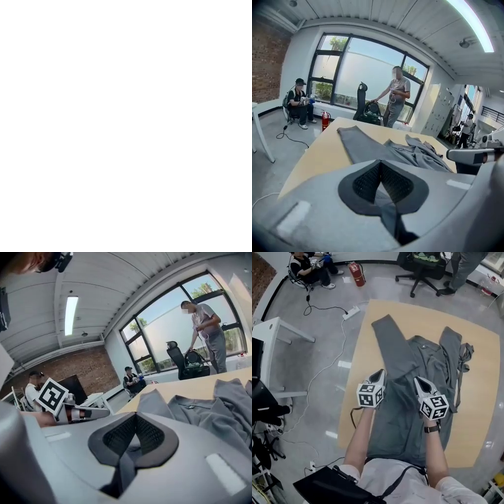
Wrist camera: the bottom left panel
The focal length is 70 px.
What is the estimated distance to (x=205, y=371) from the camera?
0.799 metres

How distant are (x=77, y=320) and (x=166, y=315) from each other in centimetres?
245.7

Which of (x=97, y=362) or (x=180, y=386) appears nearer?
(x=180, y=386)

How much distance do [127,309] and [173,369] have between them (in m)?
2.282

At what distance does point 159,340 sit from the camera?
1870 millimetres

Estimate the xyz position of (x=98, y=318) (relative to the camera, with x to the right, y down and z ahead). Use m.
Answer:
(-0.955, -1.885, 1.977)

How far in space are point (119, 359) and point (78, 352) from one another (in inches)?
67.41

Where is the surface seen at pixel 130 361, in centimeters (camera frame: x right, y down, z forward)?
(15.7, -64.4, 284.3)

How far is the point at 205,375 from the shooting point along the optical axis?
76.2 centimetres

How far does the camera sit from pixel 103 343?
3.169 m

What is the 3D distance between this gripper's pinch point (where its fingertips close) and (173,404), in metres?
0.251

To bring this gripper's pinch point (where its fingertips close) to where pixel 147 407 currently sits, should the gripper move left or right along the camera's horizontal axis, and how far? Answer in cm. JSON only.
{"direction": "right", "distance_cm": 9.6}

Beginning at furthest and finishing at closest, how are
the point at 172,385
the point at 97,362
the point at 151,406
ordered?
1. the point at 97,362
2. the point at 172,385
3. the point at 151,406

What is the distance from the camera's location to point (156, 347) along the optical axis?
204.1 cm

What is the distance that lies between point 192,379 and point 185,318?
6.199ft

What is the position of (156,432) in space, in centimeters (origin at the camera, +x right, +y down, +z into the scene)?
(3.2, 6.2, 6.8)

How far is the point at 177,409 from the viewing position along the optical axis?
235 mm

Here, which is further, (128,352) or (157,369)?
(128,352)

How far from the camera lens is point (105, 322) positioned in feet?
7.593

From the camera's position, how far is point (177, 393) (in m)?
0.328

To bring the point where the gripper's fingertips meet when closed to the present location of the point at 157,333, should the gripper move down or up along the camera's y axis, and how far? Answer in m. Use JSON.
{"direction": "up", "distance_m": 1.365}

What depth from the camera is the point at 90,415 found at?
168mm

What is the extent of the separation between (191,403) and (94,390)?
3.185 metres

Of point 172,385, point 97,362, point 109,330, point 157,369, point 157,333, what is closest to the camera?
point 172,385

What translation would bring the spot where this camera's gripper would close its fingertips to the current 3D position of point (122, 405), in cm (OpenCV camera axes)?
(-11.8, 79.6, 209.0)

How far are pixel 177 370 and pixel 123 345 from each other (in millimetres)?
2116

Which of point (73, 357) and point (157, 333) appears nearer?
point (157, 333)
